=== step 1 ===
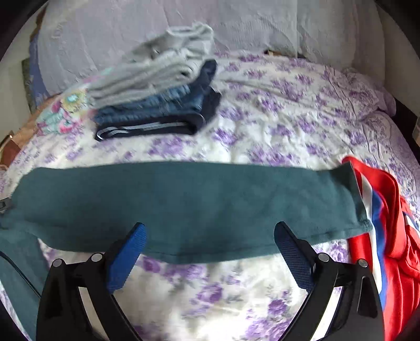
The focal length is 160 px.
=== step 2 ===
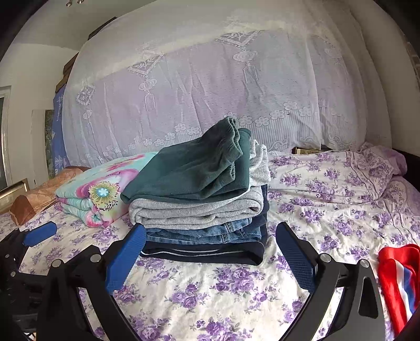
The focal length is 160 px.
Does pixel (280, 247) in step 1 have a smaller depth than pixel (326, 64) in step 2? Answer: yes
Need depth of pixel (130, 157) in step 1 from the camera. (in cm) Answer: 23.1 cm
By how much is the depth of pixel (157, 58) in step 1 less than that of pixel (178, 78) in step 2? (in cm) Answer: 39.1 cm
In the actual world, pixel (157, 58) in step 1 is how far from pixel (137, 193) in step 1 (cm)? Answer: 20.6 cm
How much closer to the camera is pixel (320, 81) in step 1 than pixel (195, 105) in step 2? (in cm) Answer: 25.2 cm
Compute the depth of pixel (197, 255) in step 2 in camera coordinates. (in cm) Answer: 26.5 cm
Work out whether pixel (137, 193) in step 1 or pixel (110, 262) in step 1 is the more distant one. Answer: pixel (137, 193) in step 1
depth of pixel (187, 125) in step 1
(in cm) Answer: 26.3 cm
